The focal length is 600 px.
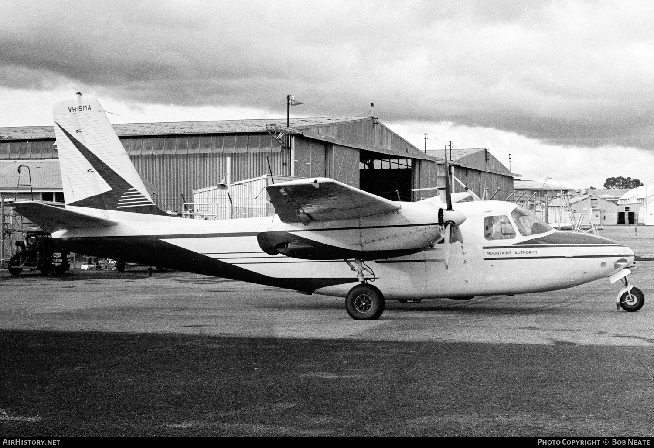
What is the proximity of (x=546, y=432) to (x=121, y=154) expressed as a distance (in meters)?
12.5

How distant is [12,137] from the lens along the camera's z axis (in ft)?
158

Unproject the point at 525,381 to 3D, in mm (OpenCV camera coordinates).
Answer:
(2342, 1858, 7145)

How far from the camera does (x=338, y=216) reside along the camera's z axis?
503 inches

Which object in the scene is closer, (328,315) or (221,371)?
(221,371)

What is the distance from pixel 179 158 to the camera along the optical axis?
1678 inches

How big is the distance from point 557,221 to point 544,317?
66.3 metres

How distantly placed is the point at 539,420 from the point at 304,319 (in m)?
7.52

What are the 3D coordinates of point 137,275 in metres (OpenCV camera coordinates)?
(-7.81, 2.11, 24.94)

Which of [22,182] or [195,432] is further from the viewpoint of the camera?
[22,182]

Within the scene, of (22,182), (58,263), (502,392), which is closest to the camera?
(502,392)

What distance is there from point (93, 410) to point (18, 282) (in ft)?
60.1

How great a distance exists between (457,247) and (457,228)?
457 mm

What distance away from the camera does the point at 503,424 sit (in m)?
5.56

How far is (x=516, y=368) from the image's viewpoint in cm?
783

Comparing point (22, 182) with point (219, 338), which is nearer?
point (219, 338)

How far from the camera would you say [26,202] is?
12211mm

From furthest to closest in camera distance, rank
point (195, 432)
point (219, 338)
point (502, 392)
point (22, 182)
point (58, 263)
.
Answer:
1. point (22, 182)
2. point (58, 263)
3. point (219, 338)
4. point (502, 392)
5. point (195, 432)

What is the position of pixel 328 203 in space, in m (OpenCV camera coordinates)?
(0.03, -0.41, 12.11)

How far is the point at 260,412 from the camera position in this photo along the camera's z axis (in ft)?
19.5

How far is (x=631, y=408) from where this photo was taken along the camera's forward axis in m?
5.98

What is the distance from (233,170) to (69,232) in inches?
1064

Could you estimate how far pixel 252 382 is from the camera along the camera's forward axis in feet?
23.6
